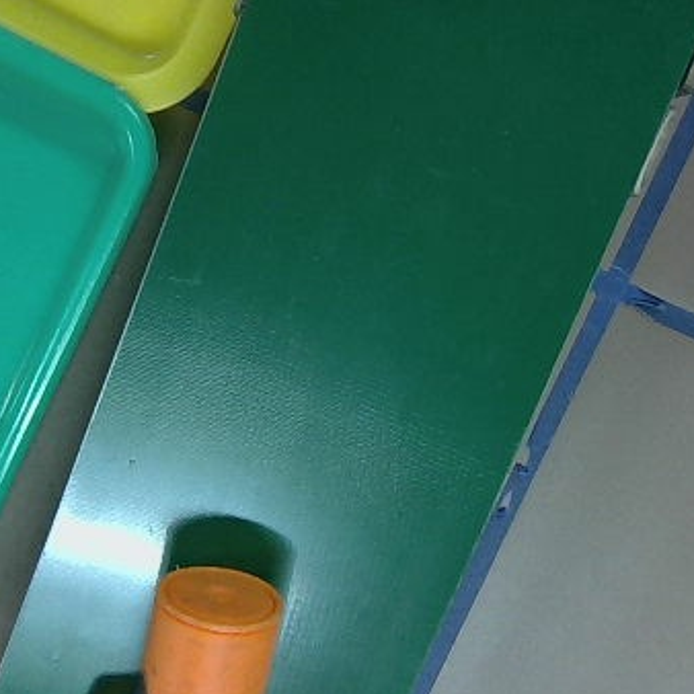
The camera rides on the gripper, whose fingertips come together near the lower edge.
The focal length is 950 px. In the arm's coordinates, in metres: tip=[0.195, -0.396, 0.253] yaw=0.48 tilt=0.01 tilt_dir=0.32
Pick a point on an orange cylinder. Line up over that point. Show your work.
Orange cylinder: at (218, 617)
Where the gripper would land: (390, 444)
Offset right in the image ≈ -0.062 m
Offset up in the image ≈ -0.054 m
Image right, in the arm's axes = (cos(yaw), sin(yaw)) = (cos(0.48), sin(0.48)) = (0.887, 0.462)
Image up, in the arm's axes = (-sin(yaw), cos(yaw)) = (-0.462, 0.887)
Move = offset right × image right + offset up × image up = -0.062 × (0.887, 0.462) + (-0.054) × (-0.462, 0.887) = (-0.030, -0.077) m
Goal = tip + move = (0.195, -0.396) + (-0.030, -0.077) = (0.165, -0.473) m
Distance to move = √((-0.030)² + (-0.077)²) = 0.083 m
Lined up to begin with (within 0.02 m)? 0.083 ≥ 0.02, so no
